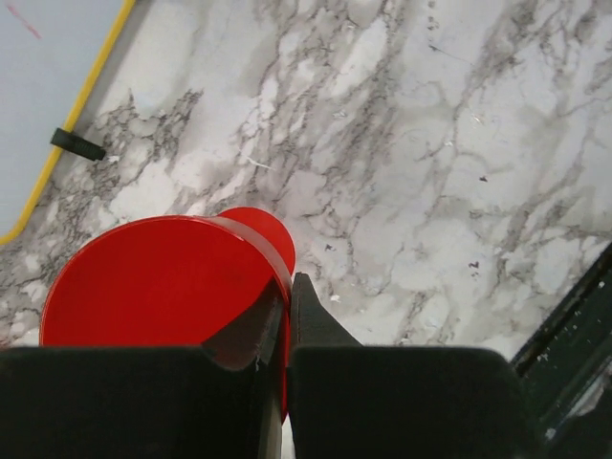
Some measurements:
<question>Could you estimate how far the spot at pixel [452, 41] is from the camera? Round it.</question>
<answer>32 cm</answer>
<question>Tell me the distance between the camera and the spot at pixel [369, 245]. Round it.</question>
<answer>34 cm</answer>
<question>depth from camera for the spot at pixel [88, 191]
Round it.</question>
<answer>31 cm</answer>
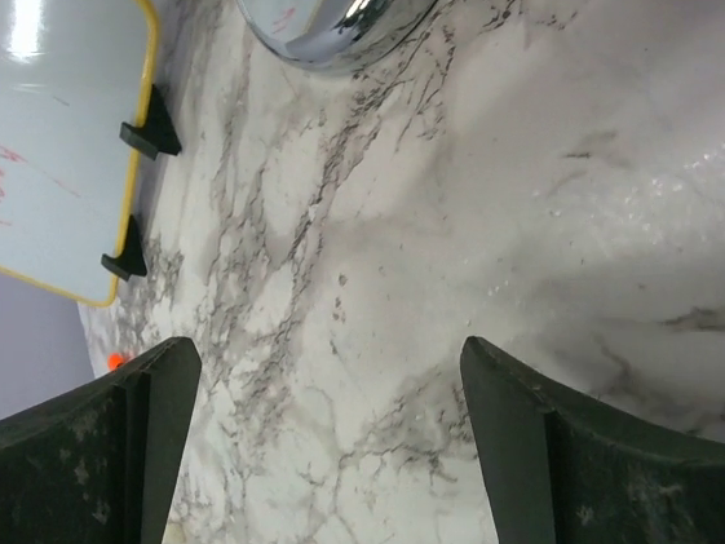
<question>Could you estimate how far the spot at pixel [445, 299] is from the camera? Round it.</question>
<answer>18 cm</answer>
<question>Tell me the distance between the camera and the spot at pixel [133, 235]. Round it.</question>
<answer>47 cm</answer>
<question>depth from camera for the spot at pixel [228, 449]
Round it.</question>
<answer>38 cm</answer>
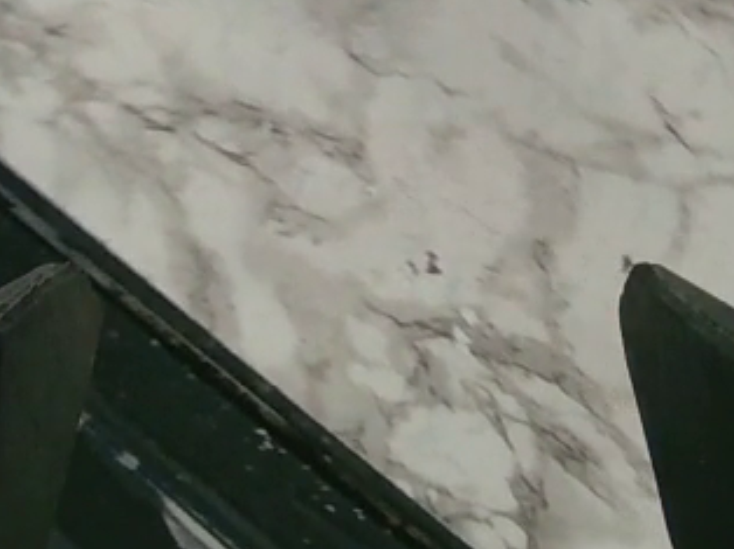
<question>Could you estimate how far the spot at pixel [648, 468] is from the camera? Round it.</question>
<answer>36 cm</answer>
<question>Tell me the distance between the camera and the spot at pixel [475, 311]. Round it.</question>
<answer>38 cm</answer>
<question>depth from camera for the spot at pixel [141, 66]
Round it.</question>
<answer>42 cm</answer>
